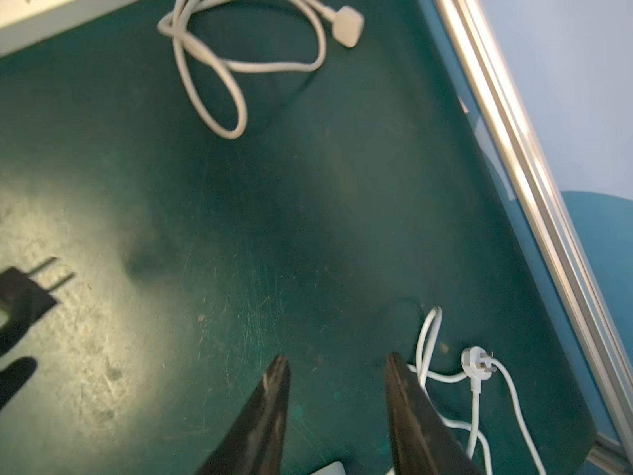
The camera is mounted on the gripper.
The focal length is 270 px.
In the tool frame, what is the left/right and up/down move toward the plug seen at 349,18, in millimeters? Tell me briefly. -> It's 17mm right and 152mm up.
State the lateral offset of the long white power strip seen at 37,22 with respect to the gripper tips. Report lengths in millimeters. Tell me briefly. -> About 273mm left.
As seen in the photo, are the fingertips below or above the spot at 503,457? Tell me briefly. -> The fingertips appear above the spot at 503,457 in the photo.
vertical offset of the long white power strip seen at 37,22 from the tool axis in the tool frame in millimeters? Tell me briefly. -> That's 133mm up, gripper frame.
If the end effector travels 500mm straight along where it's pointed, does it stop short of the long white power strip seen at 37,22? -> no
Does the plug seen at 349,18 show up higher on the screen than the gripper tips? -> Yes.
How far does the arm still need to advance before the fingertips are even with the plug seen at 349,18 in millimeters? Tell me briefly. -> 331mm or so.
